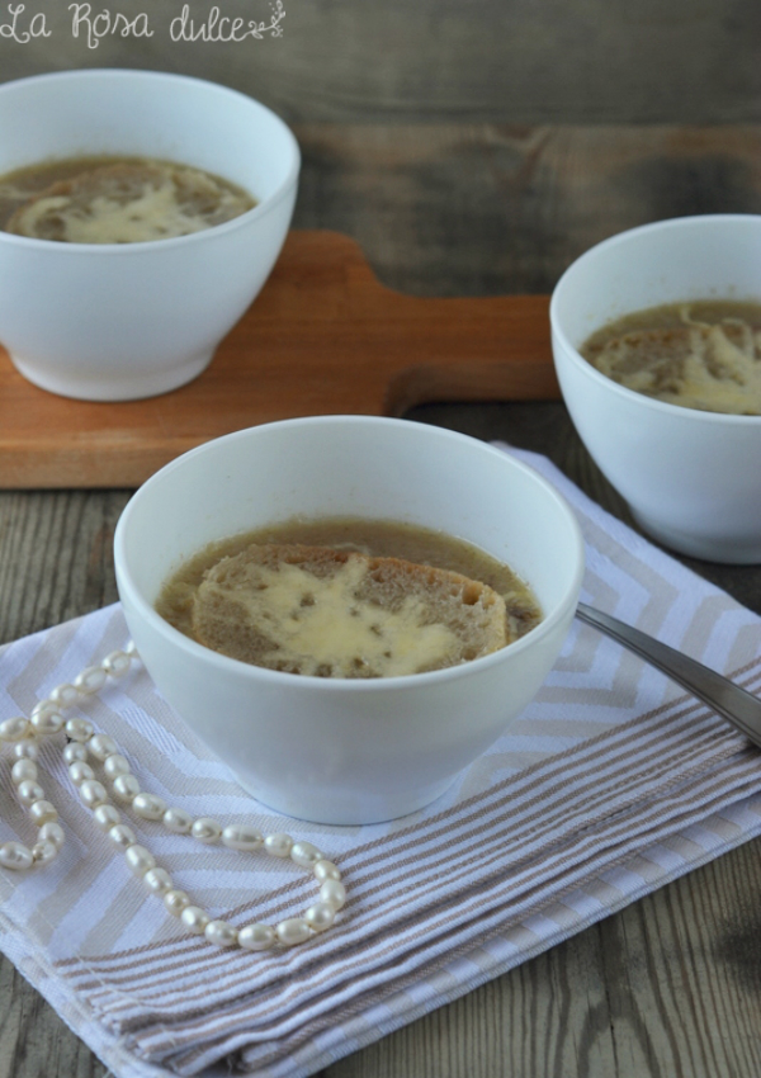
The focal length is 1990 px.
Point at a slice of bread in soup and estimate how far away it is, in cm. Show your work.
Position in the image: (343, 613)
Endpoints: (193, 603), (505, 625)
Size in the image = √((505 − 193)² + (625 − 603)²) = 313 px
Physical size ≈ 9.5 cm
Depth = focal length × physical size / size in the image = 1990 × 9.5 / 313 = 60.4 cm
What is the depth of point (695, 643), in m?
0.682
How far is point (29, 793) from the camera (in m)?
0.600
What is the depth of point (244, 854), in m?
0.590
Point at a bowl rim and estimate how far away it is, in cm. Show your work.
Position in the image: (326, 681)
Endpoints: (117, 575), (585, 567)
Size in the image = √((585 − 117)² + (575 − 567)²) = 468 px
Physical size ≈ 12.9 cm
Depth = focal length × physical size / size in the image = 1990 × 12.9 / 468 = 54.9 cm
